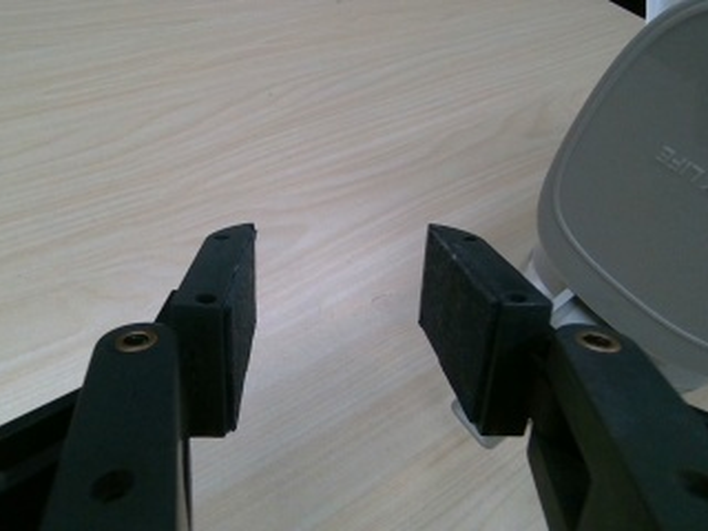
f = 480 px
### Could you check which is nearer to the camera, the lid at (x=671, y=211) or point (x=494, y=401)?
Weighing the lid at (x=671, y=211) against point (x=494, y=401) for camera distance, the nearer is point (x=494, y=401).

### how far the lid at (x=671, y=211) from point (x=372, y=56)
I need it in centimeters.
Taking depth into account, the lid at (x=671, y=211) and point (x=372, y=56) are 33.5 centimeters apart.

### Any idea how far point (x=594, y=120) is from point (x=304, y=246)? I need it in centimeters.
A straight line from point (x=594, y=120) to point (x=304, y=246) would be 16.7 centimeters long.

